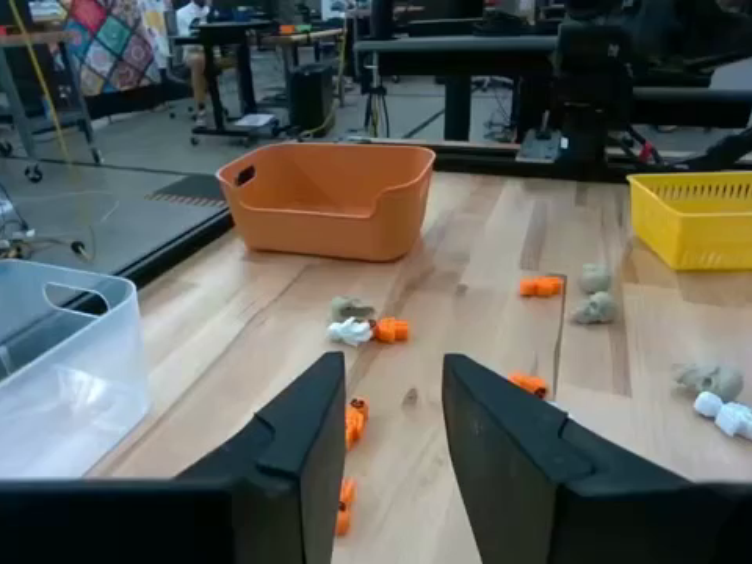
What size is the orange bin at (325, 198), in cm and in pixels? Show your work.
Physical size ≈ 19.3 cm
Opposite edges: (225, 192), (425, 206)
Size in the image = √((425 - 225)² + (206 - 192)²) = 200 px
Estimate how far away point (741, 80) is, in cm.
86.2
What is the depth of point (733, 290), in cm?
40.7
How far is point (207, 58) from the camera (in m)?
4.058
